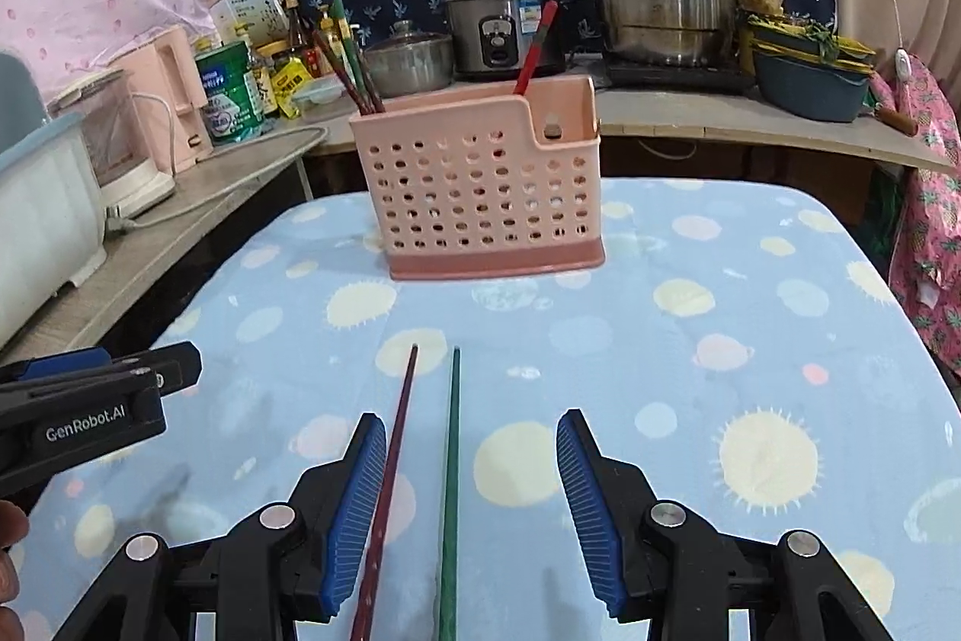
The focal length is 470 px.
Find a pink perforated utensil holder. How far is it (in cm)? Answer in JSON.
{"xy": [482, 181], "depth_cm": 34.2}
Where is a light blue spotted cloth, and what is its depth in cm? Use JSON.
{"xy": [736, 352], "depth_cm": 27.6}
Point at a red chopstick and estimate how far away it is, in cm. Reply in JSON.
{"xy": [360, 635], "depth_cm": 17.4}
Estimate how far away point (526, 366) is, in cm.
30.2
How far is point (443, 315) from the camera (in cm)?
35.8
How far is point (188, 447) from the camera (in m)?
0.283
